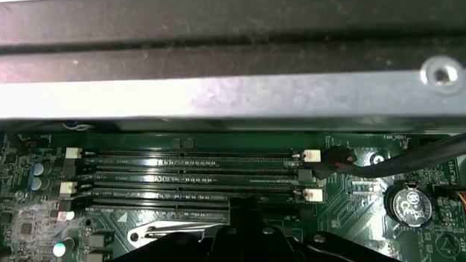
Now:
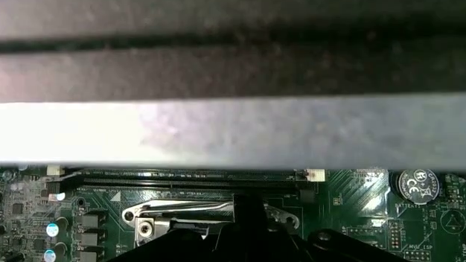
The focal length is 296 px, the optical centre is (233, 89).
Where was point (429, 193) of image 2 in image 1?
[423, 216]
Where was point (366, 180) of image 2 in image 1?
[362, 203]
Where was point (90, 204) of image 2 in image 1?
[97, 224]
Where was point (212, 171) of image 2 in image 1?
[216, 193]
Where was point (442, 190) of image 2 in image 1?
[435, 214]
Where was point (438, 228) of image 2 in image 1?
[433, 252]
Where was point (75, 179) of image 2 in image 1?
[85, 199]
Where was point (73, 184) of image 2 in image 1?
[82, 204]
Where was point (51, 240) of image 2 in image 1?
[57, 261]
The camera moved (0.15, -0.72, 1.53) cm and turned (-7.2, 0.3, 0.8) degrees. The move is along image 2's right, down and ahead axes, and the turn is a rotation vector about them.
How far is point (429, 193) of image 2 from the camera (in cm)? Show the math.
In image 1: (423, 216)
Lens distortion: small
With the camera's turn undone = (423, 216) rotated by (7.2, -0.3, -0.8) degrees = (414, 171)
Shift in y = 171 − 193 = -22 px
Pixels from centre = 171 − 89 = 82 px
Depth = (focal length × move down − pixels from centre × move ahead) / shift = (296 × (-0.72) − 82 × 1.53) / (-22) = (-213.12 − 125.46) / (-22) = -338.58 / (-22) = 15.4 cm
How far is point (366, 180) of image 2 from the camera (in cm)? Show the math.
In image 1: (362, 203)
Lens distortion: small
With the camera's turn undone = (362, 203) rotated by (7.2, -0.3, -0.8) degrees = (357, 160)
Shift in y = 160 − 180 = -20 px
Pixels from centre = 160 − 89 = 71 px
Depth = (focal length × move down − pixels from centre × move ahead) / shift = (296 × (-0.72) − 71 × 1.53) / (-20) = (-213.12 − 108.63) / (-20) = -321.75 / (-20) = 16.1 cm
